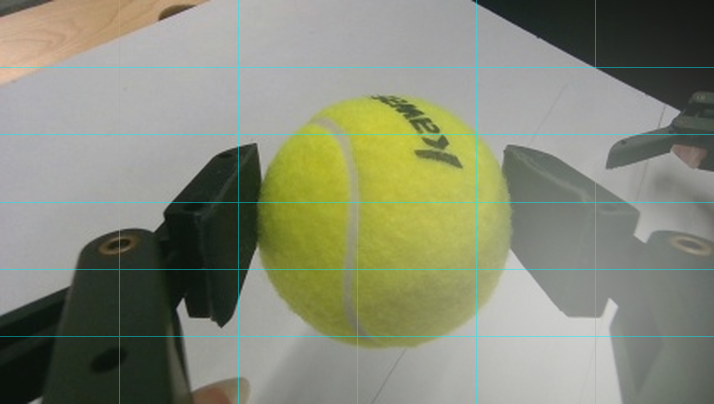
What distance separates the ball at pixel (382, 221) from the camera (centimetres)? approximately 6.4 centimeters
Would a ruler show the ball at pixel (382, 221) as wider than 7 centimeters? nope
